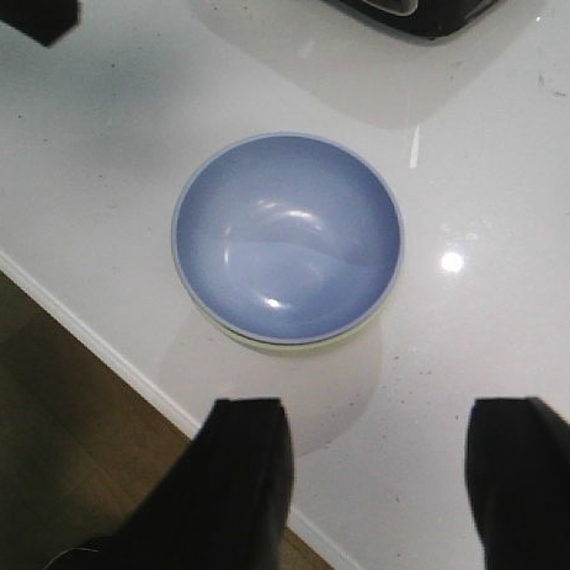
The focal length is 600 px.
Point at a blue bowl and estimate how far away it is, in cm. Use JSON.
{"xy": [287, 240], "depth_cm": 40.9}
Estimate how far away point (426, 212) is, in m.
0.456
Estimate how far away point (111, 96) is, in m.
0.506
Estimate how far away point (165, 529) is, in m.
0.079
